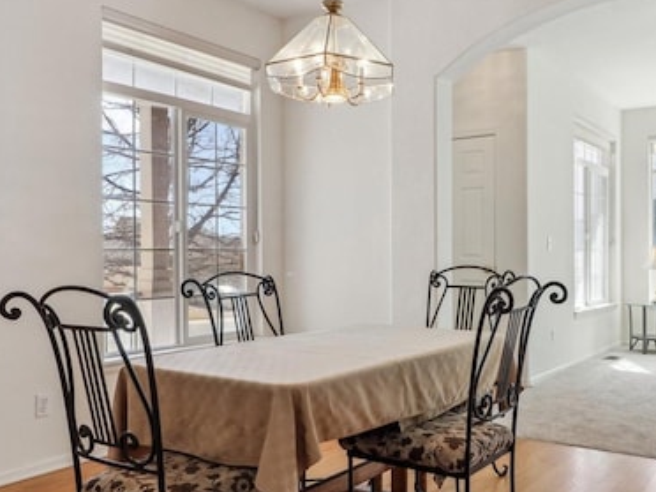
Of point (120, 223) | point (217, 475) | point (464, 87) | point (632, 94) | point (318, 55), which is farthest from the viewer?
point (632, 94)

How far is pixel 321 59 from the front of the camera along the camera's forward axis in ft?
8.48

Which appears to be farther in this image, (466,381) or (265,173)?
(265,173)

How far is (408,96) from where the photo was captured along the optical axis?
4.35 m

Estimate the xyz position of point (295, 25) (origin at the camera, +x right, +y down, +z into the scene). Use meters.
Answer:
(-0.24, -1.70, 5.16)

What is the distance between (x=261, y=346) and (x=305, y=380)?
0.71m

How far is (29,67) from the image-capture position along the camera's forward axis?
365cm

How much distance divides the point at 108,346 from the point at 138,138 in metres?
1.29

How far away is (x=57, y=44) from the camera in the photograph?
3770 millimetres

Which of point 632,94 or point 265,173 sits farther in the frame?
point 632,94

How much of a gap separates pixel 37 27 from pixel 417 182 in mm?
2318

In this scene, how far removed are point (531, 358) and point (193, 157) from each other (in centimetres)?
318

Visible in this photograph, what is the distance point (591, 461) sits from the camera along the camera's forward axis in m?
3.48

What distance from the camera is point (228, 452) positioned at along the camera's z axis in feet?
6.59

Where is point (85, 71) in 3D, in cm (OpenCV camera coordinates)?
(-135, -98, 391)

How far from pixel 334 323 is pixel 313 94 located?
2.53 m

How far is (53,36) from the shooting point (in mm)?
3754

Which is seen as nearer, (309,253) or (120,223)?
(120,223)

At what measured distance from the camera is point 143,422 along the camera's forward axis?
87.3 inches

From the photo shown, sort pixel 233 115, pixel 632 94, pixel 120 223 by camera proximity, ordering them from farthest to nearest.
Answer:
1. pixel 632 94
2. pixel 233 115
3. pixel 120 223

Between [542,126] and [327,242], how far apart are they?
2.32 m

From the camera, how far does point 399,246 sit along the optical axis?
440cm

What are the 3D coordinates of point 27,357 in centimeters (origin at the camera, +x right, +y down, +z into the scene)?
(-155, 58, 363)
